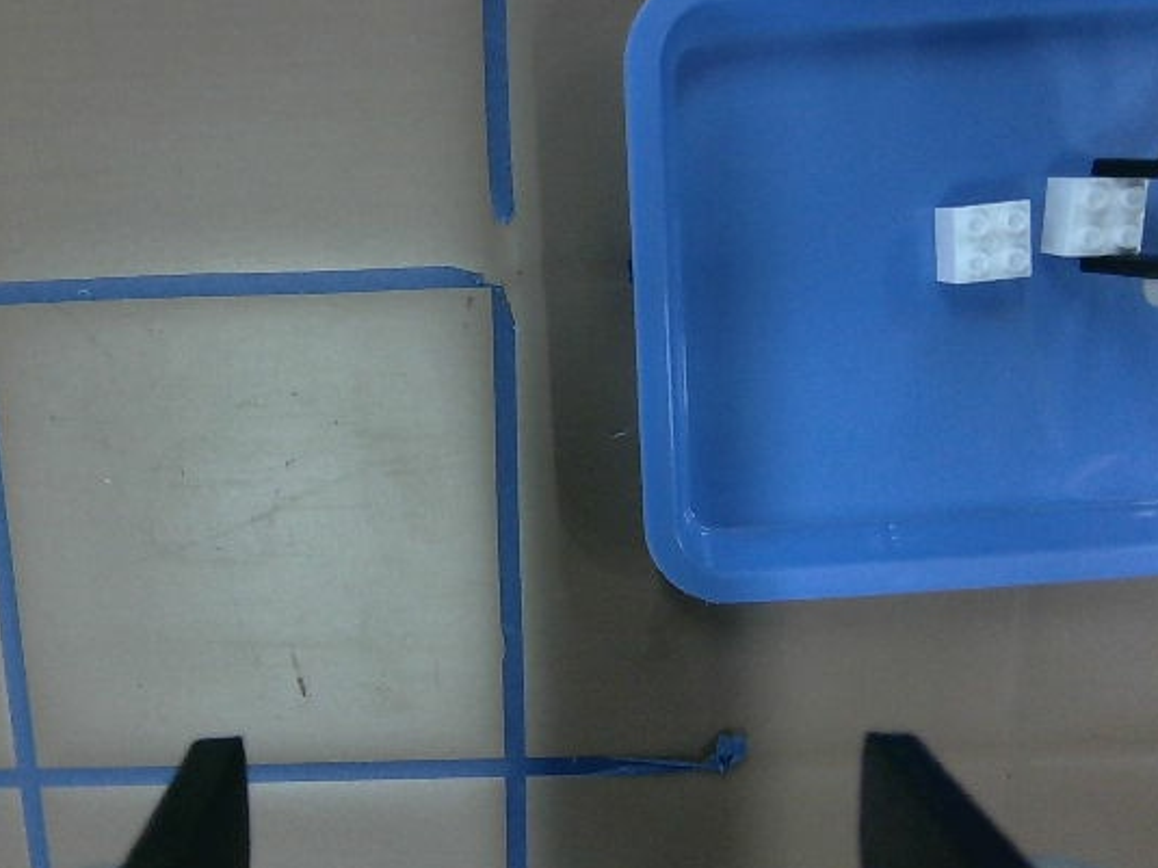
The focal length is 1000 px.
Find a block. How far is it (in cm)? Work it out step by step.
Pixel: (979, 239)
Opposite edges: (980, 205), (986, 281)
Size in the image = √((986 − 980)² + (281 − 205)²) = 76 px
True size ≈ 3.2 cm
Depth = focal length × true size / size in the image = 1000 × 3.2 / 76 = 42.1 cm
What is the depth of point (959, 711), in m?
0.482
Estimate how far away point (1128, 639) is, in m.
0.474
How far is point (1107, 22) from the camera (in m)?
0.421
